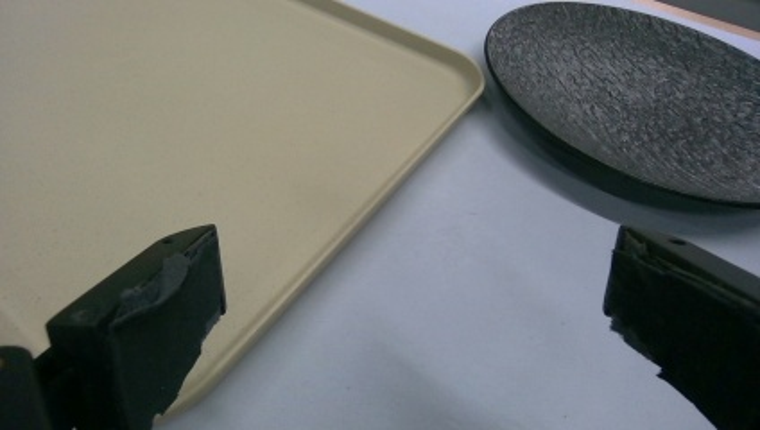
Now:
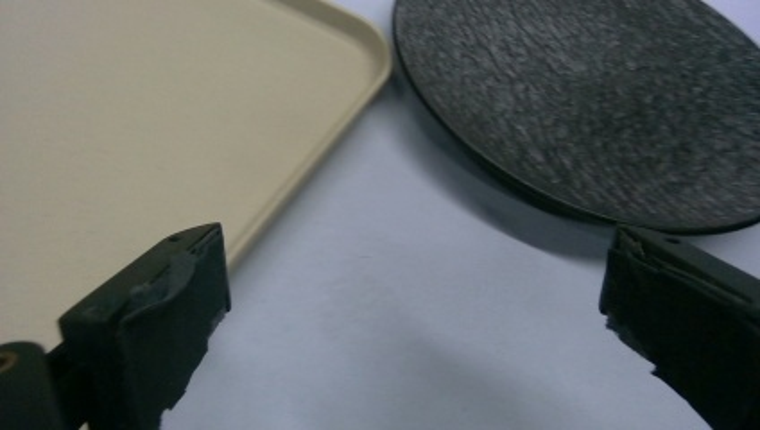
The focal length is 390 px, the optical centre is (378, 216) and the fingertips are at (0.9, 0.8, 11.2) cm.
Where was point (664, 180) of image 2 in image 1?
[717, 174]
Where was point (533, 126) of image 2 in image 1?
[600, 131]
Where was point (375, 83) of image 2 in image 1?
[472, 95]
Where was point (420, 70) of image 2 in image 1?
[510, 86]
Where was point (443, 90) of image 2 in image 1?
[528, 101]
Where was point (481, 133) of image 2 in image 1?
[560, 131]
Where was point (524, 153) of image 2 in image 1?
[596, 147]
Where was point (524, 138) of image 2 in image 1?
[594, 138]
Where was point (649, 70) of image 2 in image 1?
[696, 100]
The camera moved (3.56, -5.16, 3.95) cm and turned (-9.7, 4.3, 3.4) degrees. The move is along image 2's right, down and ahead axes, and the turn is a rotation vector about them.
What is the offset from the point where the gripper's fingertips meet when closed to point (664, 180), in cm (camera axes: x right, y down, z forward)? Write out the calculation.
Match in image 1: (717, 174)
Lens distortion: small
With the camera's turn undone = (717, 174) rotated by (9.7, -4.3, -3.4) degrees = (675, 91)
Disparity in y = 91 − 180 = -89 px
Pixels from centre = 91 − 216 = -125 px
Depth = (focal length × move down − pixels from centre × move ahead) ÷ disparity = (390 × (-5.16) − (-125) × 3.95) ÷ (-89) = (-2012.4 − (-493.75)) ÷ (-89) = -1518.65 ÷ (-89) = 17.1 cm
Right of the camera ≈ 12.7 cm
Down from the camera ≈ -1.6 cm
Offset = (right, down, depth) − fingertips = (12.7, -1.6, 17.1) − (0.9, 0.8, 11.2) = (11.8, -2.4, 5.9) cm
If I closed now, would that point be between the fingertips? no
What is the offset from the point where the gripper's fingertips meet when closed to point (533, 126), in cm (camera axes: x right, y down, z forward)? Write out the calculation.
Match in image 1: (600, 131)
Lens distortion: small
With the camera's turn undone = (600, 131) rotated by (9.7, -4.3, -3.4) degrees = (566, 51)
Disparity in y = 51 − 126 = -75 px
Pixels from centre = 51 − 216 = -165 px
Depth = (focal length × move down − pixels from centre × move ahead) ÷ disparity = (390 × (-5.16) − (-165) × 3.95) ÷ (-75) = (-2012.4 − (-651.75)) ÷ (-75) = -1360.65 ÷ (-75) = 18.1 cm
Right of the camera = (x − centre x) × depth ÷ focal length = (533 − 378) × 18.1 ÷ 390 = 7.2 cm
Down from the camera = (y − centre y) × depth ÷ focal length = (126 − 216) × 18.1 ÷ 390 = -4.2 cm
Offset = (right, down, depth) − fingertips = (7.2, -4.2, 18.1) − (0.9, 0.8, 11.2) = (6.3, -5.0, 6.9) cm
If I closed now, would that point be between the fingertips? no
